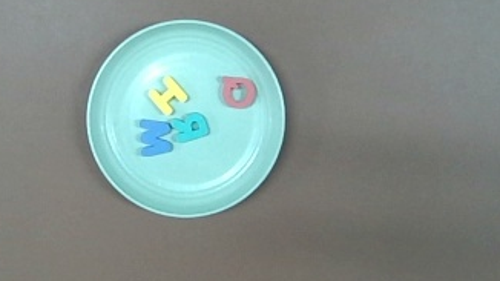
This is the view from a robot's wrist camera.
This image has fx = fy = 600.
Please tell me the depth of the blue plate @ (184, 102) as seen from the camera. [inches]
24.2 in.

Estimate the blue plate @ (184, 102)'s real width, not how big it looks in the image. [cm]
20.0 cm.

